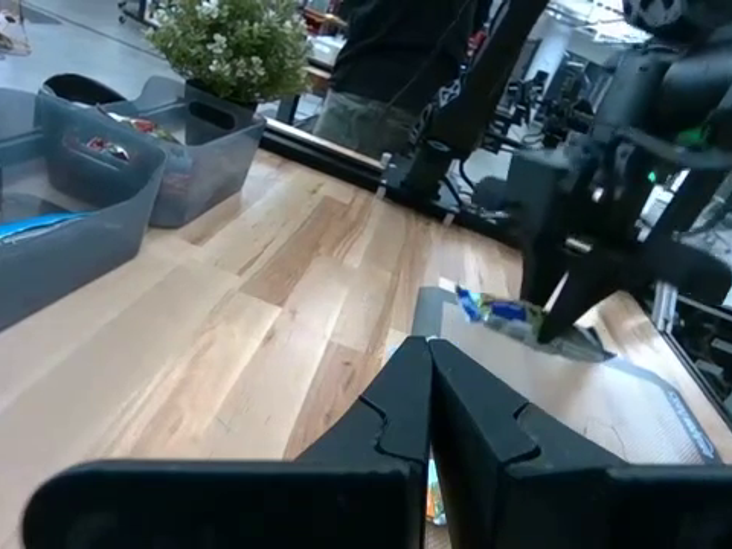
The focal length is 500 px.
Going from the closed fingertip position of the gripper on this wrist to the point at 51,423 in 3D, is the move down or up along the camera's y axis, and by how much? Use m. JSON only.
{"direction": "down", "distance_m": 0.055}

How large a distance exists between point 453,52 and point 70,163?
79.9cm

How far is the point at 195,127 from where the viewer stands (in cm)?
59.4

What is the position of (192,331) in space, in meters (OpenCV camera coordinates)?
(-0.119, 0.039, 0.345)

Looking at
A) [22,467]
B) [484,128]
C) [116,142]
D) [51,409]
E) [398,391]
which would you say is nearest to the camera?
[398,391]

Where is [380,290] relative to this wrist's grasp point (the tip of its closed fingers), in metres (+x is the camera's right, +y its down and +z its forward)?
(-0.001, -0.004, 0.378)

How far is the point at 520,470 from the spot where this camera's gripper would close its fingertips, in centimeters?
5.4

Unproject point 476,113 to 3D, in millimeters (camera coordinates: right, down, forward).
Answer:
(149, -216, 657)

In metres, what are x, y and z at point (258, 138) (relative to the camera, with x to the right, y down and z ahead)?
(-0.123, -0.157, 0.576)

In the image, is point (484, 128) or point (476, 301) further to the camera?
point (484, 128)

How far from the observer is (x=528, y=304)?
0.40 meters

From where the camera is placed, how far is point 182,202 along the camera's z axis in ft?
1.46

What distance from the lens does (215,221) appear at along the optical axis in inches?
19.48

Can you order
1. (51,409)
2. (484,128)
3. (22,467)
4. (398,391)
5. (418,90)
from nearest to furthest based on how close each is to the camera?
(398,391), (22,467), (51,409), (484,128), (418,90)

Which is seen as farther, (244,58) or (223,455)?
(244,58)

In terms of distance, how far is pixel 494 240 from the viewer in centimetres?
74.5

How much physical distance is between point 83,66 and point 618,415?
14.140ft

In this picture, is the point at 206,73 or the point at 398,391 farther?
the point at 206,73

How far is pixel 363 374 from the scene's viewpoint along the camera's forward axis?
364mm

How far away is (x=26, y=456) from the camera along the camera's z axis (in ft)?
0.76

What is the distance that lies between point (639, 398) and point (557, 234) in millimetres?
226

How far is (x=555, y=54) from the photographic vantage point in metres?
2.40

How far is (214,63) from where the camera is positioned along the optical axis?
54.2cm

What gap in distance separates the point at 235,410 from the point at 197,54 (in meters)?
0.42

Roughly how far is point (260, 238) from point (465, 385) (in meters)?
0.44

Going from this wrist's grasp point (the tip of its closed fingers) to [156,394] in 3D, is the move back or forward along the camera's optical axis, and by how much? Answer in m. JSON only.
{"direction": "forward", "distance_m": 0.180}

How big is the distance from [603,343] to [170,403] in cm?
46.4
